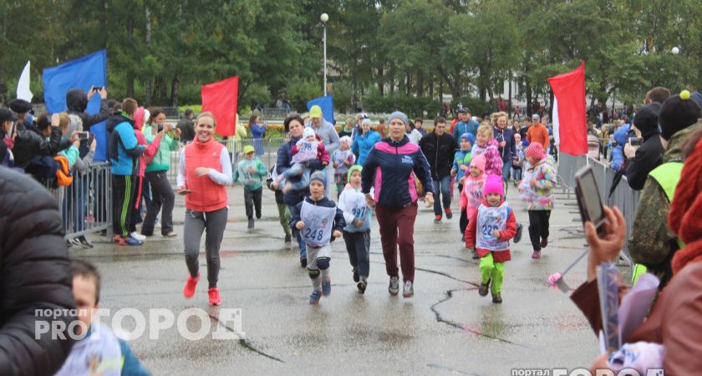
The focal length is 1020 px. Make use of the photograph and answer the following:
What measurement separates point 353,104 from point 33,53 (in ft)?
92.4

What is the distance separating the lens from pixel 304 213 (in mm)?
9648

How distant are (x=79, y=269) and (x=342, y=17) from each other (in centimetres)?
7470

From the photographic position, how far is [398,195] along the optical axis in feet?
31.7

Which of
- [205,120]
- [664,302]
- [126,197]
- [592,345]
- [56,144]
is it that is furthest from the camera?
[126,197]

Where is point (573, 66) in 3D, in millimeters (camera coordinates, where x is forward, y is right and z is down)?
(56719, 12367, -6752)

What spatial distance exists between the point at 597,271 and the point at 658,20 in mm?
60588

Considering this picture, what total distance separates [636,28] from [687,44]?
3067 mm

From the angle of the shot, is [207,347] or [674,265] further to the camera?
[207,347]

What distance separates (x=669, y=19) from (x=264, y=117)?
2418 centimetres

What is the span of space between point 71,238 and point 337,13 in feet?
216

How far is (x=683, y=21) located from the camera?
5975cm

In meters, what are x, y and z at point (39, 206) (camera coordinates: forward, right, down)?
(2.59, -0.79, 0.05)

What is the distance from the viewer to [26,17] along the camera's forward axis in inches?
2124

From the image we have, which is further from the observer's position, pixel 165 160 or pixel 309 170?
pixel 165 160

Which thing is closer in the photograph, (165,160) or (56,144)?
(56,144)

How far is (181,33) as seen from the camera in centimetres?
5194

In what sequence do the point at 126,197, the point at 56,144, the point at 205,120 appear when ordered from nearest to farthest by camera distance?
the point at 205,120 → the point at 56,144 → the point at 126,197

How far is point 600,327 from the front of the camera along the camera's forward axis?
2.95 meters

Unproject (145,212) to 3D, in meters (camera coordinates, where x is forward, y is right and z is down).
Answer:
(15.85, -3.18, 0.38)

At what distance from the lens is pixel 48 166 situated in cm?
1152

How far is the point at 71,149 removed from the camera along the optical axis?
39.8ft

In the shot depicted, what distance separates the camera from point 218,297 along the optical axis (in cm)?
937
